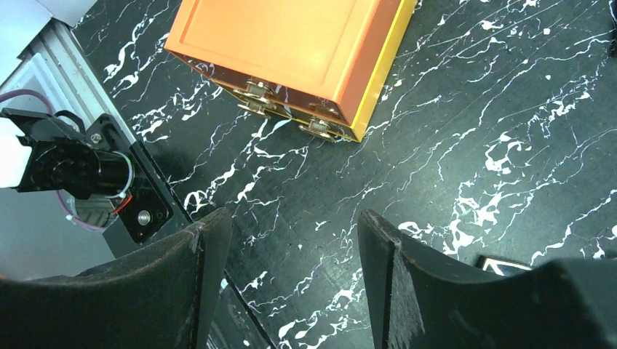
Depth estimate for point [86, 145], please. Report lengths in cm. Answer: Around 35.1 cm
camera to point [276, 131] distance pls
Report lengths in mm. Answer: Around 393 mm
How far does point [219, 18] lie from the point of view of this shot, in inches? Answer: Around 10.1 in
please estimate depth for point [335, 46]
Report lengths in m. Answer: Around 0.225 m
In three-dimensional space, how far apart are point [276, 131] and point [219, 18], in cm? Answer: Around 15.8 cm
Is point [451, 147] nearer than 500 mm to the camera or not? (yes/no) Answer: Yes
